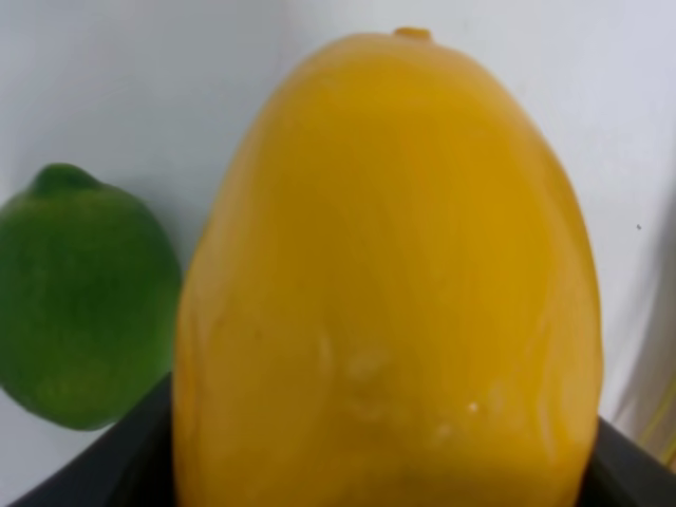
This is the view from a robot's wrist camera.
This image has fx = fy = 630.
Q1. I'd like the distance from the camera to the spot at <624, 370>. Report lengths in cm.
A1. about 19.5 centimeters

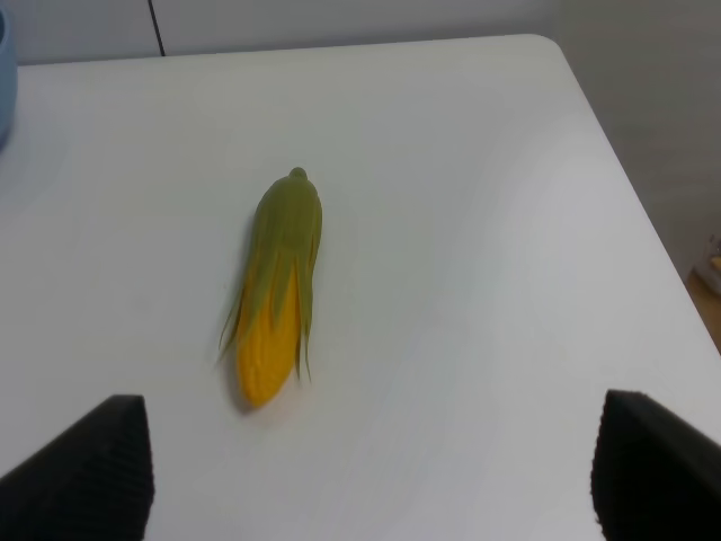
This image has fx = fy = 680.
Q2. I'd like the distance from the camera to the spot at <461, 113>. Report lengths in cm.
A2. about 60.6 centimeters

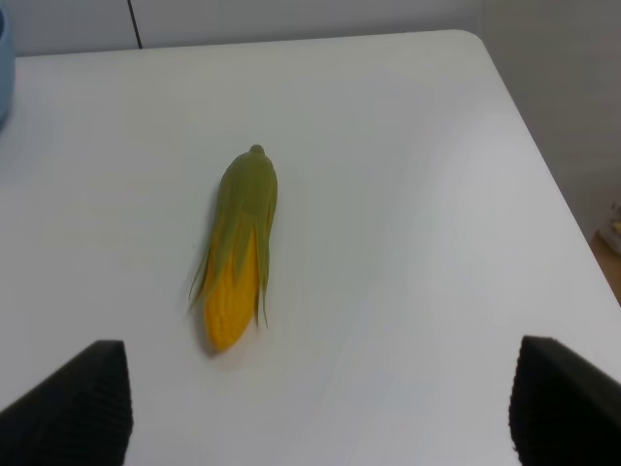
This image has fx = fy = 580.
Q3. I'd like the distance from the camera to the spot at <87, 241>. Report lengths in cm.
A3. about 48.7 centimeters

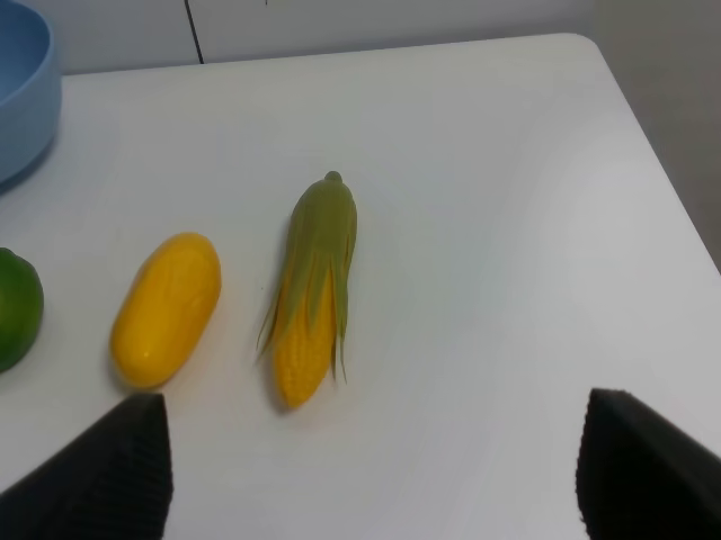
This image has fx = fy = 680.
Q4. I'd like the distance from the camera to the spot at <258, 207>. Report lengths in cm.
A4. about 54.2 centimeters

